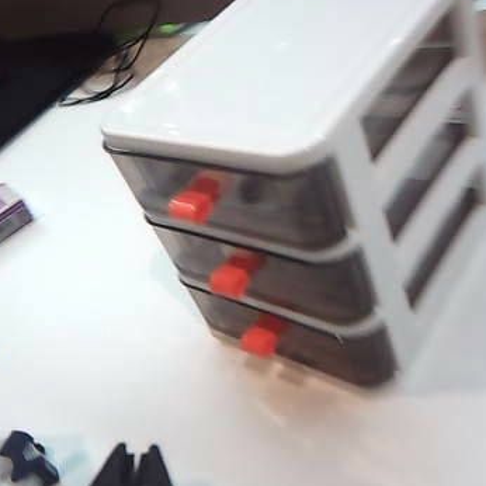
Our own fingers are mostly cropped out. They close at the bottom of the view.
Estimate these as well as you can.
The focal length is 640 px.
For alignment with the drawer at column 326, row 291, what lateral step should the arm take in m? A rough figure will do. Tell me briefly. -> Approximately 0.06 m to the right.
Along the line the hand is pointing, how far ahead of the fingertips does the drawer at column 326, row 291 lie in m? A rough figure will do. Tell me briefly. -> Close to 0.17 m.
